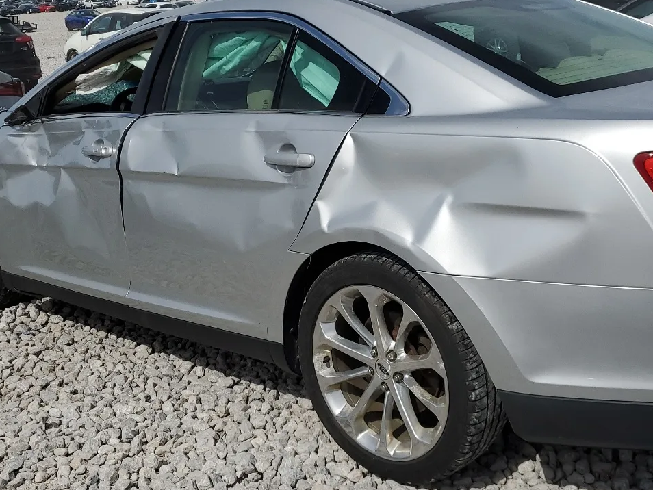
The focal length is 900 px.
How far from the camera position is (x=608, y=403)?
2380 mm

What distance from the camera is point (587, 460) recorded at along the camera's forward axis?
304cm

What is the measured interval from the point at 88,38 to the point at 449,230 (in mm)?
19493

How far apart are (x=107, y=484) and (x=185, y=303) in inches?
28.3

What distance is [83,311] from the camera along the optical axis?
510cm

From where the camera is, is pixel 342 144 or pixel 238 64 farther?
pixel 238 64

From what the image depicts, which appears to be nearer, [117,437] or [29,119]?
[117,437]

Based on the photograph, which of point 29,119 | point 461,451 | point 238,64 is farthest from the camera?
point 29,119

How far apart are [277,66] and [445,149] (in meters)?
0.95

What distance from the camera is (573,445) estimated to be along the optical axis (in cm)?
271

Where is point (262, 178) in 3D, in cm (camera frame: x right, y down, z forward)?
(-22, -23, 310)

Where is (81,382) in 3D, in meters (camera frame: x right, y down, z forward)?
(-1.09, 0.61, 4.17)

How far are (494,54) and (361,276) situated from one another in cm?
81

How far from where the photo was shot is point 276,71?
3.26 meters

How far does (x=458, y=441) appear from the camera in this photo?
269 centimetres

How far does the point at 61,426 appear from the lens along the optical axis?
3758 mm

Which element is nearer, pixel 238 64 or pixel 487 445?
pixel 487 445

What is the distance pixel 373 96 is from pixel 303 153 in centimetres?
30

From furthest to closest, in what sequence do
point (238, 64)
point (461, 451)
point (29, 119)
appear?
1. point (29, 119)
2. point (238, 64)
3. point (461, 451)

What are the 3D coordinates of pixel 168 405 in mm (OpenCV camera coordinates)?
(-655, 666, 3840)

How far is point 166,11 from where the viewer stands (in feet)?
13.0

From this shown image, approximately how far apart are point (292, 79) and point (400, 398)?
46.2 inches

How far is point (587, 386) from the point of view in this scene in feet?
7.84
